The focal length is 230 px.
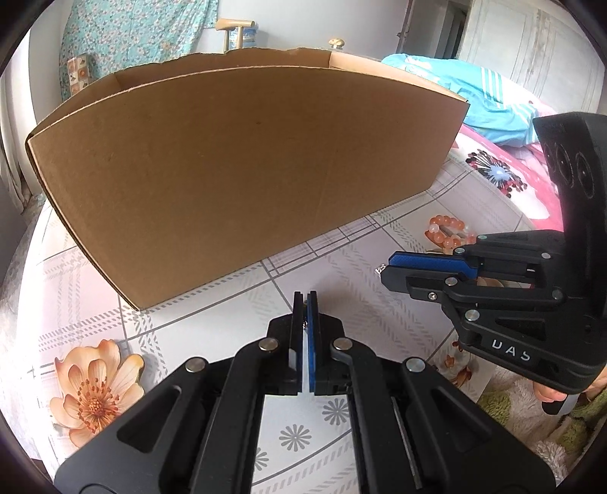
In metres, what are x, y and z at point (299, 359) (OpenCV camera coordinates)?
(-0.002, 0.042, 0.076)

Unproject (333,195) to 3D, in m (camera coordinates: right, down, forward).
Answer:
(0.017, -0.028, 0.137)

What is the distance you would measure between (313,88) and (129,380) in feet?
0.536

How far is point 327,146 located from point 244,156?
0.040 m

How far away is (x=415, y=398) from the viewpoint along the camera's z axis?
0.051 m

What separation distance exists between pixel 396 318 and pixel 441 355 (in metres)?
0.041

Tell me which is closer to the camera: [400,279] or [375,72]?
[400,279]

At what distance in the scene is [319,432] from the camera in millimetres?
85

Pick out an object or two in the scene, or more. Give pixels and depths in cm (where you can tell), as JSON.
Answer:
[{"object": "fluffy sleeve", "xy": [531, 410]}, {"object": "bracelet", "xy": [447, 230]}, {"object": "tablecloth", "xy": [212, 331], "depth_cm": 11.2}]

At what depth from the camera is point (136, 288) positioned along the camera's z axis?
0.095 m

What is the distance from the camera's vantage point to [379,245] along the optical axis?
16.9cm

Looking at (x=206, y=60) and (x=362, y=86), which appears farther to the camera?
(x=206, y=60)

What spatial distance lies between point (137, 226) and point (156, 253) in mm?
19

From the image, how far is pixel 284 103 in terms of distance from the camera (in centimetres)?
7.3

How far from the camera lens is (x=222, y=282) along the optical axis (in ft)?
0.433

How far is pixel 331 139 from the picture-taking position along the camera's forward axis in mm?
100

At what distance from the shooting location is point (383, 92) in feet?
0.299
